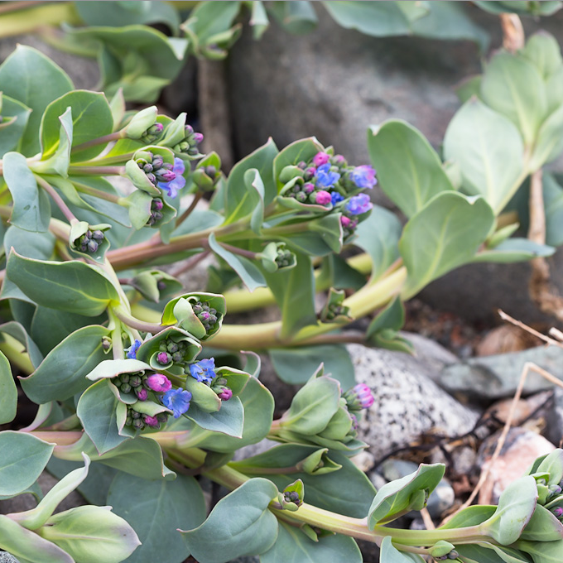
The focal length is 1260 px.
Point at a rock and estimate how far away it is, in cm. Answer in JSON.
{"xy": [403, 401], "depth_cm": 45.3}
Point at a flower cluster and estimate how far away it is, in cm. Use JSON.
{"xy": [333, 184], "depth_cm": 36.3}
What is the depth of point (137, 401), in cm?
32.0
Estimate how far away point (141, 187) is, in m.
0.334
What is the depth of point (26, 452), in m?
0.321
